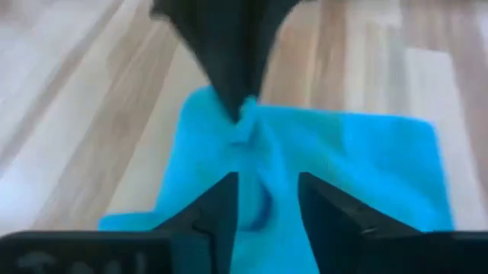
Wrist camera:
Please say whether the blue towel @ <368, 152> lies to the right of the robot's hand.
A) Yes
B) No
A

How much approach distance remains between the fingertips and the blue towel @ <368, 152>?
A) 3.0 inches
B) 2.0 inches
A

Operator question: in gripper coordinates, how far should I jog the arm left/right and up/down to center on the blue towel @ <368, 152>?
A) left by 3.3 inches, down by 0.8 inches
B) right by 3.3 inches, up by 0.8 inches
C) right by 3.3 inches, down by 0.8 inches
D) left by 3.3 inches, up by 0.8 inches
C

